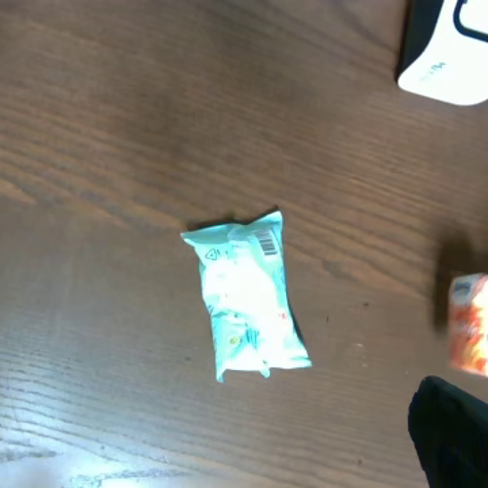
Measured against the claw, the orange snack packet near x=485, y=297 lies right.
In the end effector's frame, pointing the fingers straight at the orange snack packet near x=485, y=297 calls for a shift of 0.223 meters right and 0.113 meters down.
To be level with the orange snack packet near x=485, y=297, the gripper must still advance 0.216 meters.
